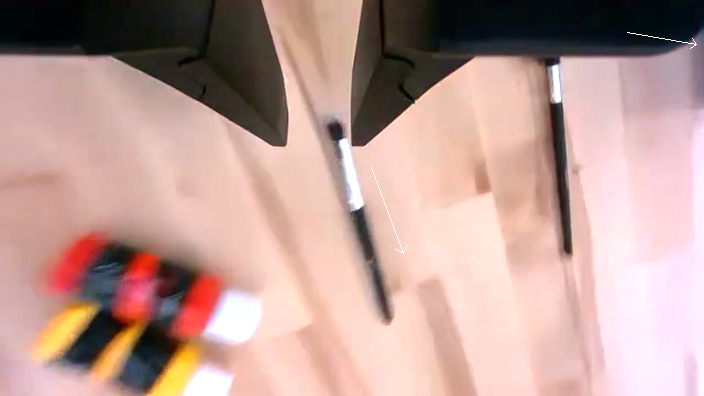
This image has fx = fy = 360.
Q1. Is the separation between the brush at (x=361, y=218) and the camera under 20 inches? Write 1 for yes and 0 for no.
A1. 1

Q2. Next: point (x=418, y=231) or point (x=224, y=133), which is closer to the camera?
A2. Point (x=224, y=133)

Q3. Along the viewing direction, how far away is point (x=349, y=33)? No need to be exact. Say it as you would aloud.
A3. Seven inches

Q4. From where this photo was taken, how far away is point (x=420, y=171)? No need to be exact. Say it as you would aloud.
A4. Eight inches

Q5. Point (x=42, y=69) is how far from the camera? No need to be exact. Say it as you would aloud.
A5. Seven inches

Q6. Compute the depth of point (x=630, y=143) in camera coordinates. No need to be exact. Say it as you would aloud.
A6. Nine inches

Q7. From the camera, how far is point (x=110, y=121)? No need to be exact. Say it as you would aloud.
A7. Seven inches

